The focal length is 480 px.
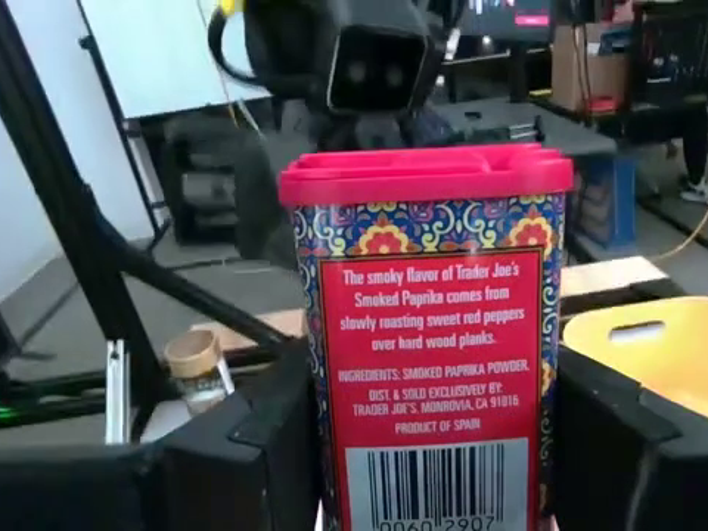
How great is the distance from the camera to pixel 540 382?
2.92 inches

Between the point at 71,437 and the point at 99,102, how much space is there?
11.510ft

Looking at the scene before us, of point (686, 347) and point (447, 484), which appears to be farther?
point (686, 347)

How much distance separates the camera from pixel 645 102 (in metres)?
2.194

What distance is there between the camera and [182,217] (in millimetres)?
3529

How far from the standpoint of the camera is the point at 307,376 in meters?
0.080

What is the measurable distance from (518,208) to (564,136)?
111.8cm

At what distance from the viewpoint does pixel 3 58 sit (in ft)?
1.461

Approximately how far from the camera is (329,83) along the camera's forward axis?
212 millimetres

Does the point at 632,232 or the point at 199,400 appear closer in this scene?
the point at 199,400

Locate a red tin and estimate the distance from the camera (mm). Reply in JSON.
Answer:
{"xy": [429, 319], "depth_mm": 72}

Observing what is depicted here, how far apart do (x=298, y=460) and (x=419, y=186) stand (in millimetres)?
45

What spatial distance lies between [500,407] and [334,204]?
0.135 ft

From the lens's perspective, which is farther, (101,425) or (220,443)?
(101,425)

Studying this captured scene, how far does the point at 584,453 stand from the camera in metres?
0.071

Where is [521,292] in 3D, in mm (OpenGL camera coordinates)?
(26, -4, -71)

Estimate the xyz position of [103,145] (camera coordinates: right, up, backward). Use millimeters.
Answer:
(-1814, 876, -3576)

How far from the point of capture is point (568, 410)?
0.075 metres
